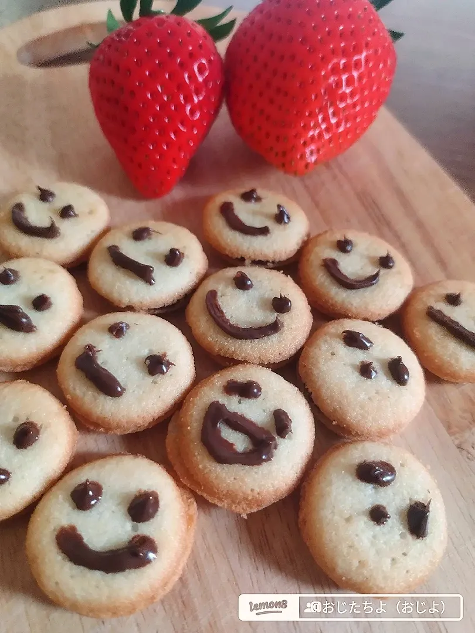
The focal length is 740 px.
Tell me how wide the smiley face cookie @ 111,536 is. (Unit: inches) Reply in plain English. 1.5 inches
Estimate depth: the smiley face cookie @ 111,536. (Unit: inches) Reply in plain English. It's 6.6 inches away.
